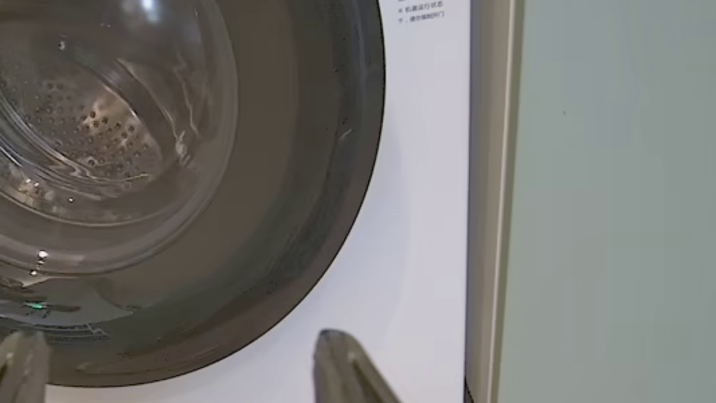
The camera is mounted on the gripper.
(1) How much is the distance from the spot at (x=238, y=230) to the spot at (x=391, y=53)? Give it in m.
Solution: around 0.167 m
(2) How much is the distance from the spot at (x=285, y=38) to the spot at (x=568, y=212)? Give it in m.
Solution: around 0.269 m
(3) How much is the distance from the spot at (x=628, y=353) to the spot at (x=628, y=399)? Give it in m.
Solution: around 0.053 m
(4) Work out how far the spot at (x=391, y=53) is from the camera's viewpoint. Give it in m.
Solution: around 0.484 m
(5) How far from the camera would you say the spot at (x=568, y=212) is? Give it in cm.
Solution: around 57.5 cm
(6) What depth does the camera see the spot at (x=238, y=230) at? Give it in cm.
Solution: around 50.6 cm
